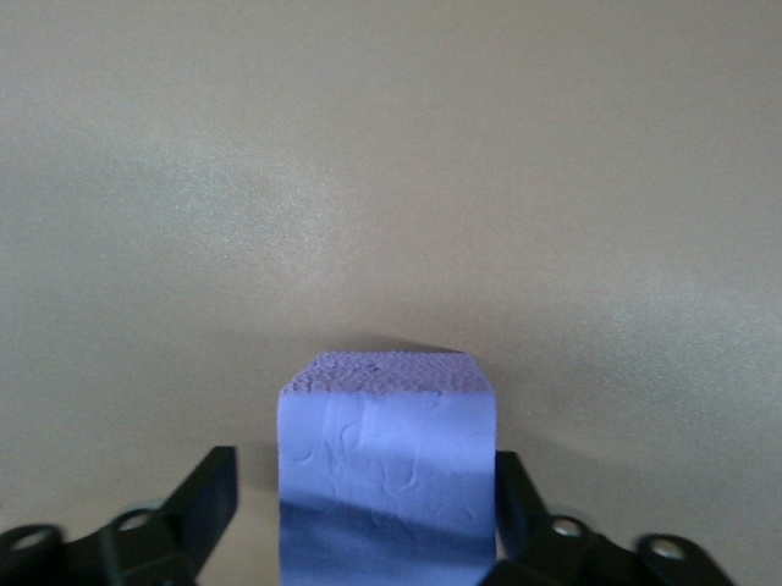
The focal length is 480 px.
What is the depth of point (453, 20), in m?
0.17
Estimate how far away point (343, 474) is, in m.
0.12
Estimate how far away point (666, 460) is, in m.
0.18
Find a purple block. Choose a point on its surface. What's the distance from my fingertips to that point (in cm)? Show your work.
Where the fingertips would meet: at (365, 477), depth ≈ 16.4 cm
Purple block: at (386, 432), depth ≈ 12.4 cm
Forward = object depth - fingertip depth = 12.4 - 16.4 = -4.0 cm
Right of the fingertips ≈ 0.8 cm
Down from the fingertips ≈ -2.7 cm
Distance = √(forward² + right² + down²) = √((-4.0)² + 0.8² + (-2.7)²) = 4.9 cm
